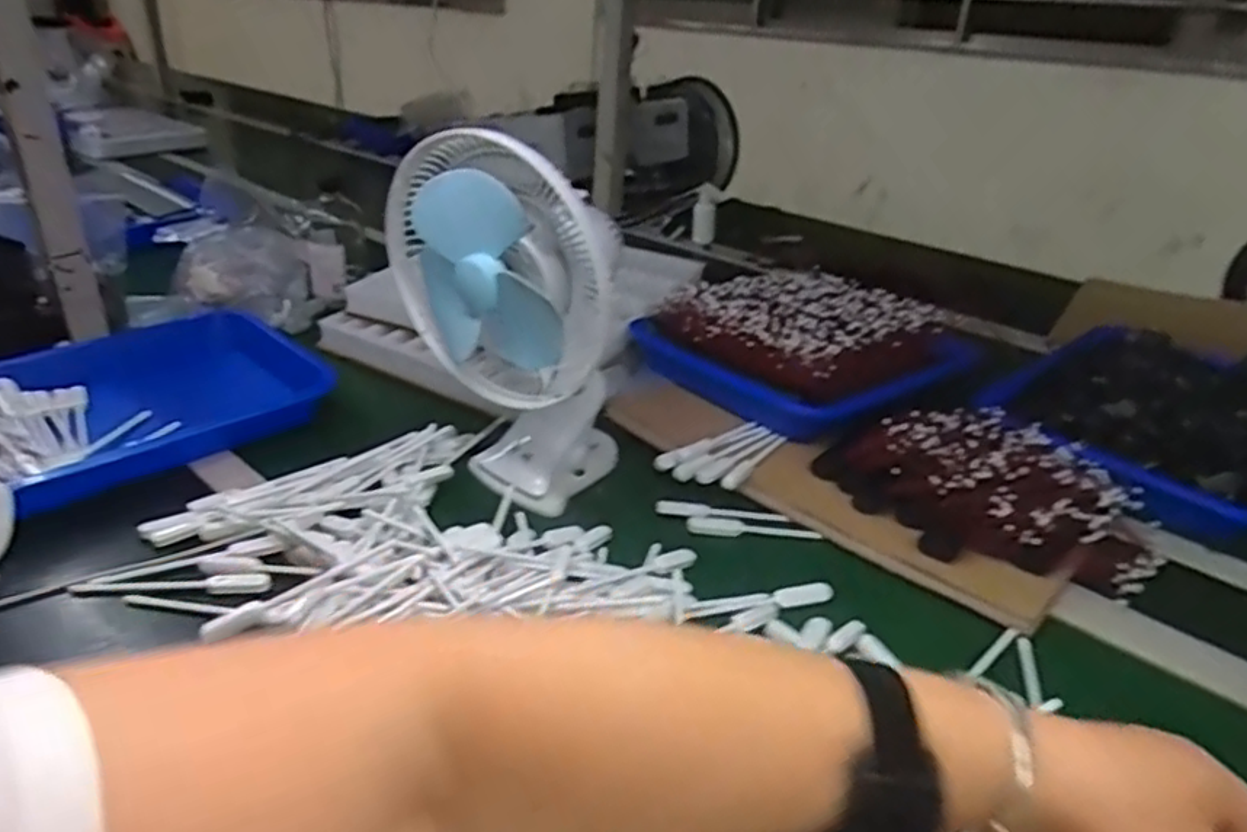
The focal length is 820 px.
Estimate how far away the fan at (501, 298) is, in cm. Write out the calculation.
Edges: (452, 127), (598, 481)
True size ≈ 32.3 cm
Apparent size = √((598 - 452)² + (481 - 127)²) = 383 px
Distance from the camera = focal length × true size / apparent size = 820 × 32.3 / 383 = 69.2 cm
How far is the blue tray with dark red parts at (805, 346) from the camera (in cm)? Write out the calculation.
Edges: (629, 328), (978, 357)
True size ≈ 38.9 cm
Apparent size = √((978 - 629)² + (357 - 328)²) = 350 px
Distance from the camera = focal length × true size / apparent size = 820 × 38.9 / 350 = 91.1 cm
